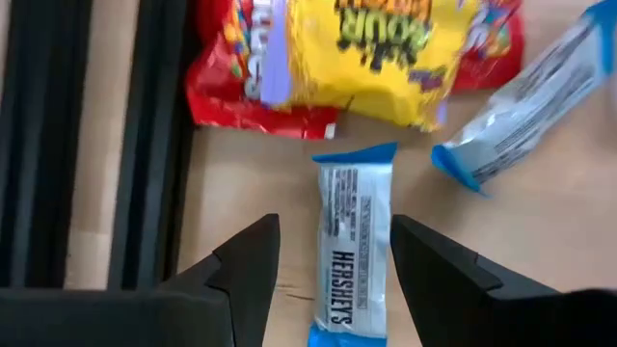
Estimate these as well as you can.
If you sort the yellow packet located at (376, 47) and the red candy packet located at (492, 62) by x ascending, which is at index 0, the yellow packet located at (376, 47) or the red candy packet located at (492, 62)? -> The yellow packet.
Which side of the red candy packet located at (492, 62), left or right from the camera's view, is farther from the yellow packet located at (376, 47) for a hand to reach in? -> Right.
